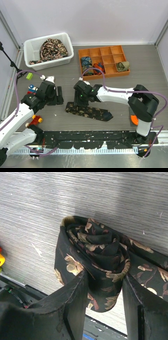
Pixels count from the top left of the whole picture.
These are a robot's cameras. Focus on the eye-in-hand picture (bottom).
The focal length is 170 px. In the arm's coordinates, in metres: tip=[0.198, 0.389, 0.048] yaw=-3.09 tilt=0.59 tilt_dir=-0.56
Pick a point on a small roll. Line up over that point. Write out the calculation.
Small roll: pixel (99, 248)
Spot straight below the gripper: (104, 276)
Offset right in the picture: about -0.005 m
Offset up in the picture: about 0.028 m
Picture right, in the arm's axes = (cos(yaw), sin(yaw)) = (cos(-3.09), sin(-3.09)) = (-0.999, -0.052)
Picture up, in the arm's axes = (-sin(yaw), cos(yaw)) = (0.052, -0.999)
Move = offset right * picture right + offset up * picture up = -0.005 * (-0.999, -0.052) + 0.028 * (0.052, -0.999) = (0.006, -0.028) m
Goal = tip + move = (0.198, 0.389) + (0.006, -0.028) = (0.204, 0.361) m
Distance to move = sqrt(0.006^2 + (-0.028)^2) = 0.029 m
Already lined up (within 0.02 m)? 0.029 >= 0.02, so no
